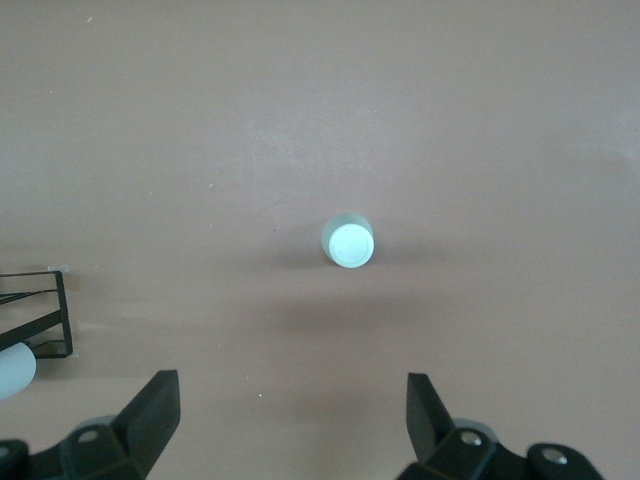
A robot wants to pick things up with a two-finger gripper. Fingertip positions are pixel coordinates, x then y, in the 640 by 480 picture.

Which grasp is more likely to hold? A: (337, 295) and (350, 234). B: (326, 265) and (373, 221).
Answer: B

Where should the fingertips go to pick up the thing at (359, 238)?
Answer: [[324, 257], [375, 229]]

